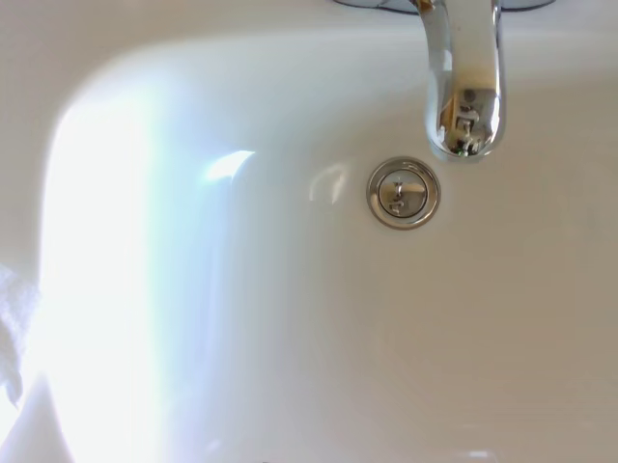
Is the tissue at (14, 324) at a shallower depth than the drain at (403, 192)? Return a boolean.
true
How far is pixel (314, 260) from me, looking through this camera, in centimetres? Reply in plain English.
In this image, the depth of pixel (314, 260) is roughly 43.3 centimetres.
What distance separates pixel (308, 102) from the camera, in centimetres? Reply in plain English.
Pixel (308, 102) sits 37.9 centimetres from the camera.
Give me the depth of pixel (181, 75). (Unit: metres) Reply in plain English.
From the viewpoint of this photo, pixel (181, 75) is 0.327 metres away.
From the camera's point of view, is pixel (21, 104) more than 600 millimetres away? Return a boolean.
false
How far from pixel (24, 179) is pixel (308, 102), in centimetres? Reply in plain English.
As the crow flies, pixel (308, 102) to pixel (24, 179) is 17.5 centimetres.
